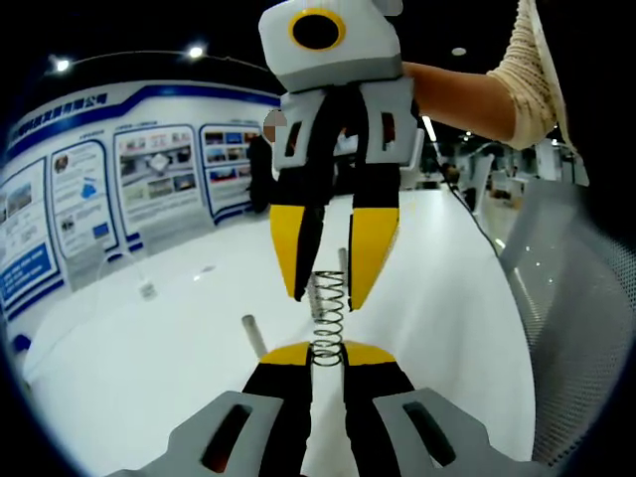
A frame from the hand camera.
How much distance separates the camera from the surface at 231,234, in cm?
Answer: ~88.4 centimetres
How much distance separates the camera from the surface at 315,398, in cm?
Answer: ~13.5 centimetres
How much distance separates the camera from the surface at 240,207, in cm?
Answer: ~239.9 centimetres
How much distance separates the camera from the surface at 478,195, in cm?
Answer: ~95.5 centimetres
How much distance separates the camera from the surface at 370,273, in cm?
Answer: ~8.8 centimetres
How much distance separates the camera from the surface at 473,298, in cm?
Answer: ~21.1 centimetres
